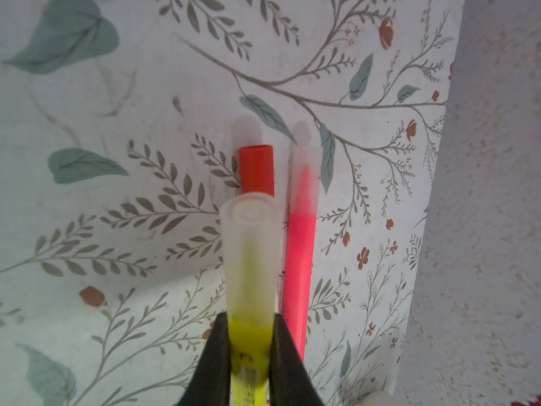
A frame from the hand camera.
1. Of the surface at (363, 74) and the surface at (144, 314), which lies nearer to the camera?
surface at (144, 314)
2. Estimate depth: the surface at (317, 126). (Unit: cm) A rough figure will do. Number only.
13
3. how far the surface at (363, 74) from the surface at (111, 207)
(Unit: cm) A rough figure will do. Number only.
16
